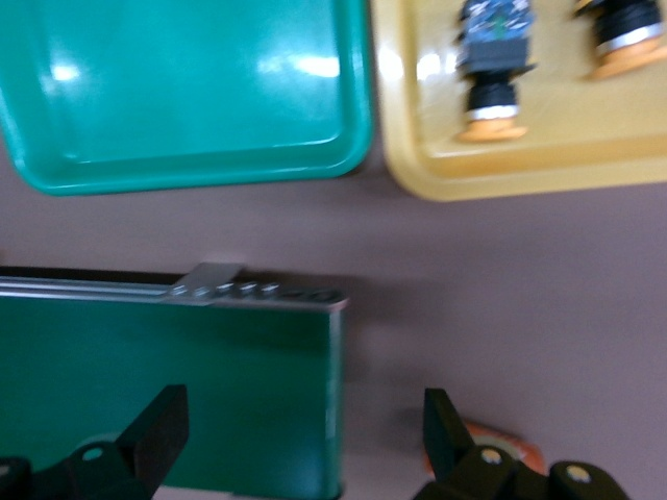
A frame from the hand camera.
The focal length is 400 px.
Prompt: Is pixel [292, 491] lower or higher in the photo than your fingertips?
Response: Lower.

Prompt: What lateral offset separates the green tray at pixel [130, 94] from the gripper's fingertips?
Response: Left by 5.2 inches.

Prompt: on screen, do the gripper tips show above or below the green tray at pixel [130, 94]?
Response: Below.

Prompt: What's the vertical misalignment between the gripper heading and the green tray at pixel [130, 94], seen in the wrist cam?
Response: Up by 6.1 inches.

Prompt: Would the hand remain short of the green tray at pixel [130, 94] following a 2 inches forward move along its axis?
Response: Yes.

